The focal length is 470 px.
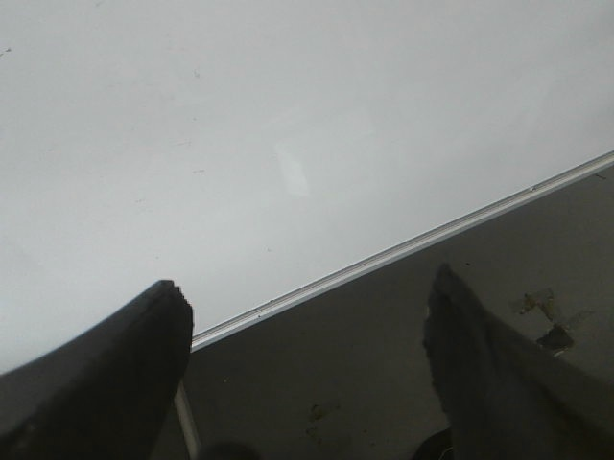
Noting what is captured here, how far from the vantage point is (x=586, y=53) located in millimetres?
371

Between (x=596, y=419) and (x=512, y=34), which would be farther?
(x=512, y=34)

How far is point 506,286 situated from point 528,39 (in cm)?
85.4

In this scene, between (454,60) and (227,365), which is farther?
(227,365)

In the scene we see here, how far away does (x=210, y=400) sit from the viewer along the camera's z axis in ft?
3.593

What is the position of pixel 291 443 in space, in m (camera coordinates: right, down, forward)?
(-0.037, 0.517, 1.043)

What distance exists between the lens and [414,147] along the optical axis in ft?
1.239

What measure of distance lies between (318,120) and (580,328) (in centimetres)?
97.2

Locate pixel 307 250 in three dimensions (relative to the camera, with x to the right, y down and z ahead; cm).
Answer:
(0.0, 3.7, 41.1)

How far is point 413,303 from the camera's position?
43.68 inches

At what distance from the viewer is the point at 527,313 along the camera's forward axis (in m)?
1.065

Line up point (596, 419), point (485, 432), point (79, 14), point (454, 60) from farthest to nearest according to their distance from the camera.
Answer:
point (454, 60)
point (79, 14)
point (485, 432)
point (596, 419)

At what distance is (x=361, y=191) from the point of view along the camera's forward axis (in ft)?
1.275

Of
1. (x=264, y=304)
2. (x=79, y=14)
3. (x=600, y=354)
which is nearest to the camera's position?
(x=79, y=14)

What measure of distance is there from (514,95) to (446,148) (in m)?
0.065

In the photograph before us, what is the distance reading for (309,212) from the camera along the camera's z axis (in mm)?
387

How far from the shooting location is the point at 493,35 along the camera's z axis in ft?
1.113

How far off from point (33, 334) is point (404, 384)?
2.790ft

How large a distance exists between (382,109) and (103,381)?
0.303 m

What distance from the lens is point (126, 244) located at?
14.08 inches

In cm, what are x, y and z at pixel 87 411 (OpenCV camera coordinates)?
(-3.4, 3.2, 7.4)

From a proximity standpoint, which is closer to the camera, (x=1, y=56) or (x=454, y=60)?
(x=1, y=56)

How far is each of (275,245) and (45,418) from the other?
0.334m
